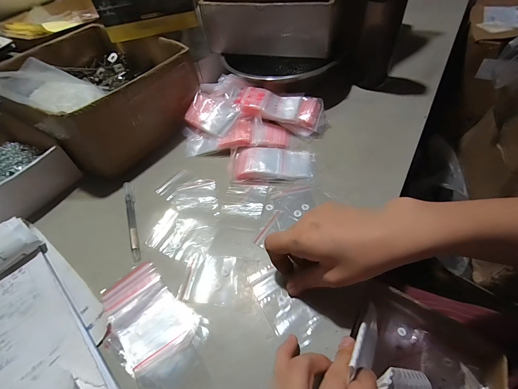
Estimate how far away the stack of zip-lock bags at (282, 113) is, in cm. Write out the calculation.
Edge pixels: (234, 101), (325, 117)
Physical size ~ 16.4 cm
Size in the image = sqrt((325 - 234)**2 + (117 - 101)**2) = 92 px
Focal length ~ 270 px
Depth = focal length * physical size / size in the image = 270 * 16.4 / 92 = 48.1 cm
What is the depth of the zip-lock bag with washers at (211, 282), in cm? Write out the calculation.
Edge pixels: (178, 292), (238, 291)
Physical size ~ 7.1 cm
Size in the image = sqrt((238 - 178)**2 + (292 - 291)**2) = 60 px
Depth = focal length * physical size / size in the image = 270 * 7.1 / 60 = 31.9 cm
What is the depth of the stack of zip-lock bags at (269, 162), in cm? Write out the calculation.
Edge pixels: (234, 164), (313, 164)
Physical size ~ 12.5 cm
Size in the image = 313 - 234 = 79 px
Depth = focal length * physical size / size in the image = 270 * 12.5 / 79 = 42.7 cm
